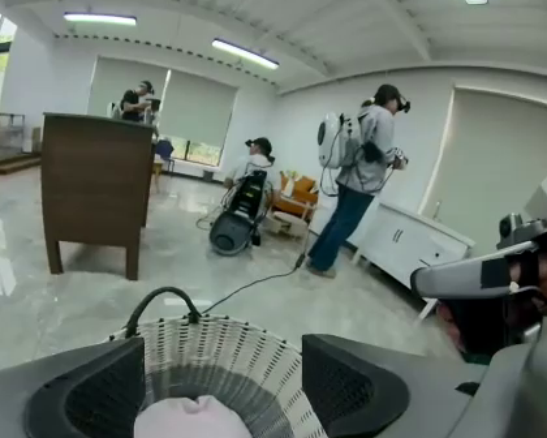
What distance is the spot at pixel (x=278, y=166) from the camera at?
15.7 ft

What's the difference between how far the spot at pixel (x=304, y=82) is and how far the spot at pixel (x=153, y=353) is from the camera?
12.4 ft

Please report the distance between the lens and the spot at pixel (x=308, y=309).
3.8 ft

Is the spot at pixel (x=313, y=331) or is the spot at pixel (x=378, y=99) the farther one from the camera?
the spot at pixel (x=378, y=99)

